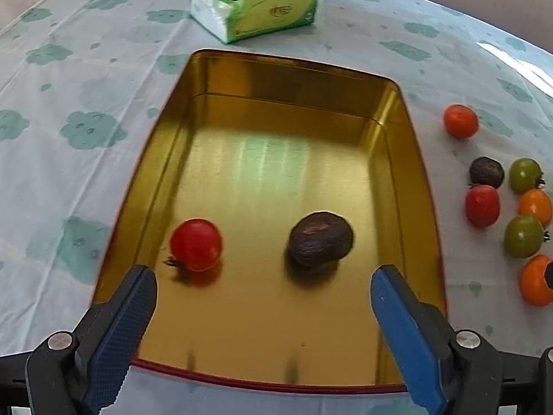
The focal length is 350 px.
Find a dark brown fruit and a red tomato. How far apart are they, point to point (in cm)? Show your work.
Dark brown fruit: pixel (321, 239), depth ≈ 19.7 cm
Red tomato: pixel (197, 244), depth ≈ 19.1 cm
Offset across the image ≈ 7.1 cm
Depth offset = 19.7 - 19.1 = 0.6 cm
Straight-line distance = sqrt(offset across the image^2 + depth offset^2) = sqrt(7.1^2 + 0.6^2) = 7.1 cm
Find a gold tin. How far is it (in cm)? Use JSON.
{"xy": [424, 189], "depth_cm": 20.5}
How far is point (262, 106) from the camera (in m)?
0.305
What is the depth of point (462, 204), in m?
0.262
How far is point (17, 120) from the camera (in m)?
0.271
